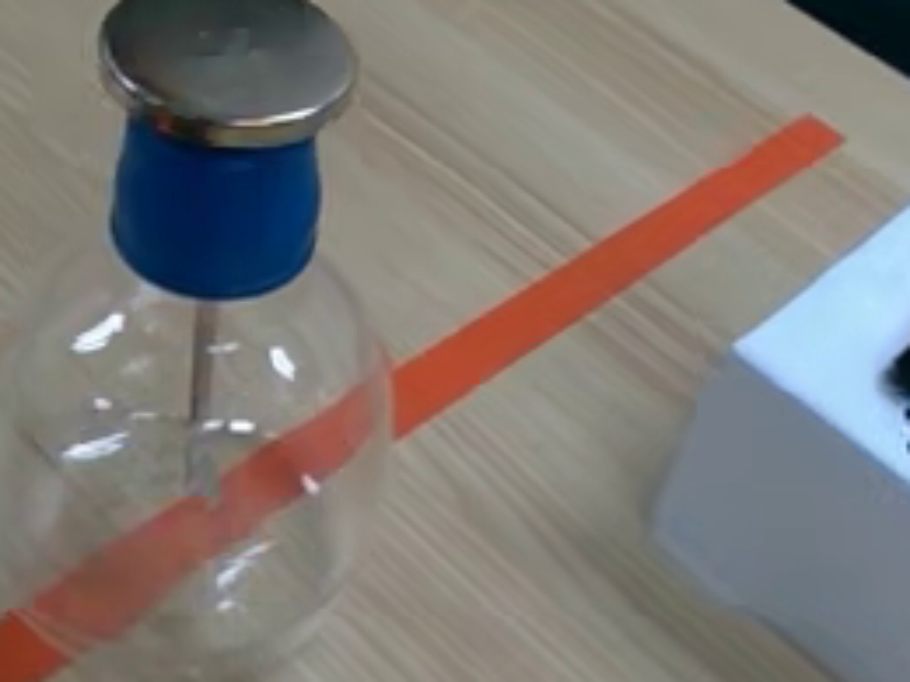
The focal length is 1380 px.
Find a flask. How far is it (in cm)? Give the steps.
Location: (187, 372)
Opposite edges: (1, 334), (372, 334)
Apparent size = 372 - 1 = 371 px
Actual size ≈ 8.0 cm
Depth = focal length × actual size / apparent size = 1380 × 8.0 / 371 = 29.8 cm
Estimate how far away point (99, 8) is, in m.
0.504
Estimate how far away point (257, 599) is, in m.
0.299
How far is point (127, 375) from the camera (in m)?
0.272
